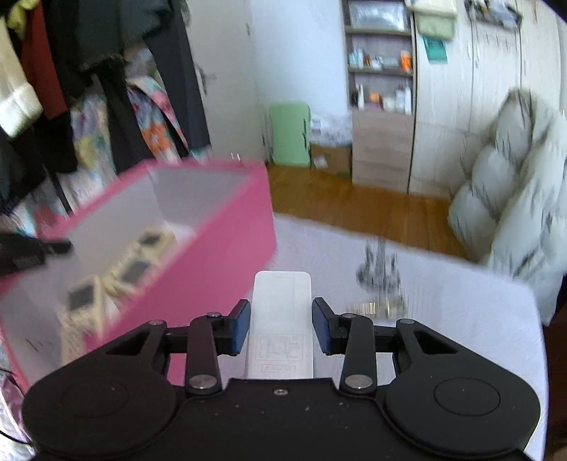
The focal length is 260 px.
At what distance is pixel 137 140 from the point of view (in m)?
0.837

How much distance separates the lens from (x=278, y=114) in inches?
87.35

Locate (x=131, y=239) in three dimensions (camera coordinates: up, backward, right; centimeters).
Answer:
(1.0, -34.2, -21.6)

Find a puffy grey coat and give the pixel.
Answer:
[514,184]

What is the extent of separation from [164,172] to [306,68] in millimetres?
2065

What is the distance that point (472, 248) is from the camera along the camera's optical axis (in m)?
0.728

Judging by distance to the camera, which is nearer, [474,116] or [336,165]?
[474,116]

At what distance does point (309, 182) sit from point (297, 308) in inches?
80.46

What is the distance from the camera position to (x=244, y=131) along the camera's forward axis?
2.057 meters

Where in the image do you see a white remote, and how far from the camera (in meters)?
[282,319], 0.130 meters

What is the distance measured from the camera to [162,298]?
16.0 centimetres

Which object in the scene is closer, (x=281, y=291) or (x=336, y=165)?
(x=281, y=291)

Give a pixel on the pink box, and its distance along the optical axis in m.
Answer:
[213,255], 0.207 m

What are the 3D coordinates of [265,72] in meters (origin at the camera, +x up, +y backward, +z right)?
(1.550, -1.984, -0.127)

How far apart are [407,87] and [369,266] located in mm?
1805

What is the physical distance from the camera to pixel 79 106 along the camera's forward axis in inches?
24.07

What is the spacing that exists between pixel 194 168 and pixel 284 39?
85.16 inches

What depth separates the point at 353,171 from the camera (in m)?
1.952

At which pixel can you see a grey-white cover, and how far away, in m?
[443,294], 0.243 m

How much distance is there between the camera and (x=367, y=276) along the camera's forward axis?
0.280 m

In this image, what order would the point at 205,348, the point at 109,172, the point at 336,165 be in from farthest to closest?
the point at 336,165 > the point at 109,172 > the point at 205,348
